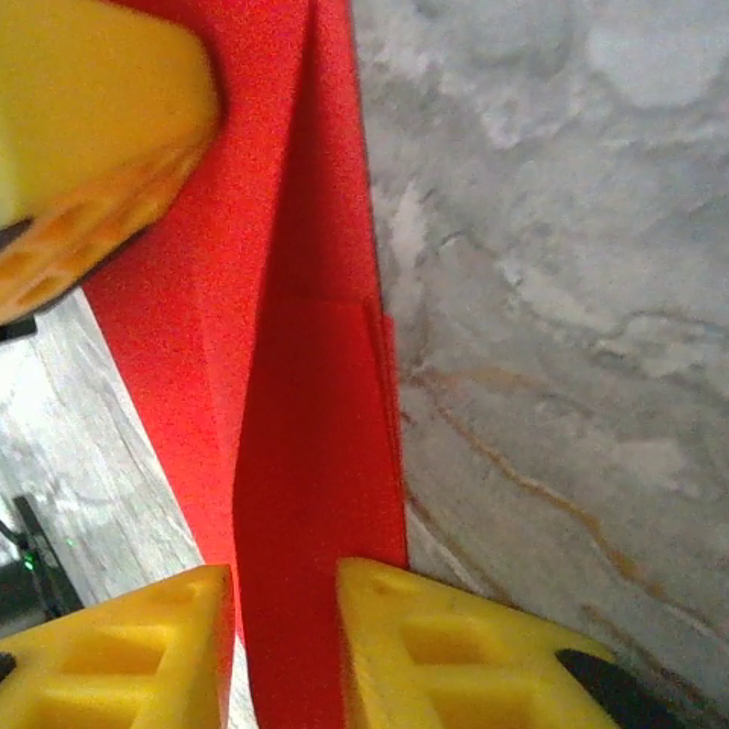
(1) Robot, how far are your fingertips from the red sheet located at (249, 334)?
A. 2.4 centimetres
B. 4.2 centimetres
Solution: B.
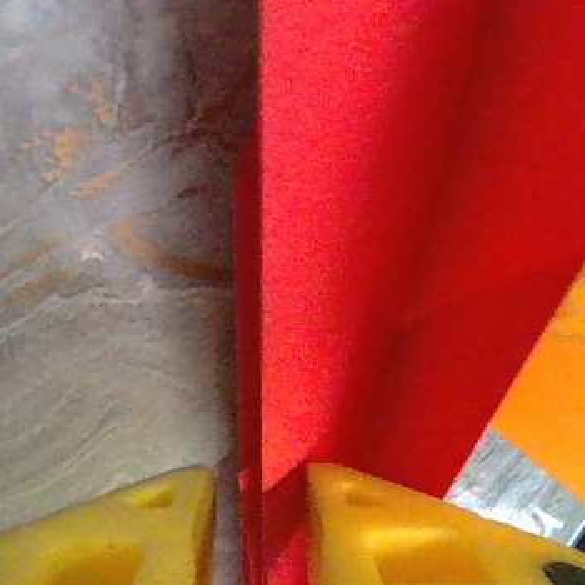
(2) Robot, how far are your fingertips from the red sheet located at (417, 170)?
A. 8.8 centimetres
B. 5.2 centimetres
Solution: B.
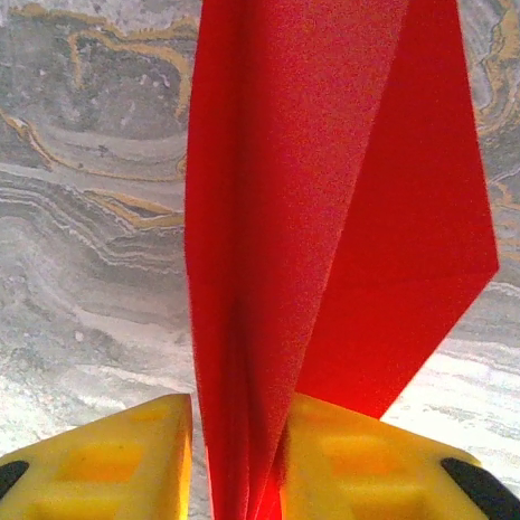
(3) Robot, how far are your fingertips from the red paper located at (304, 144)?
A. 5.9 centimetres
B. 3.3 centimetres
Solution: A.
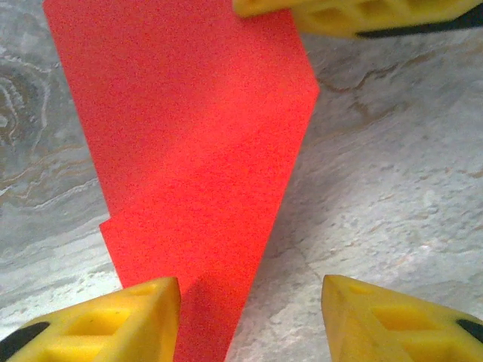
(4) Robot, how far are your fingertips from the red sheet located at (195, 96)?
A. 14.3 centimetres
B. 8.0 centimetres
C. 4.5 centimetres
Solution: B.
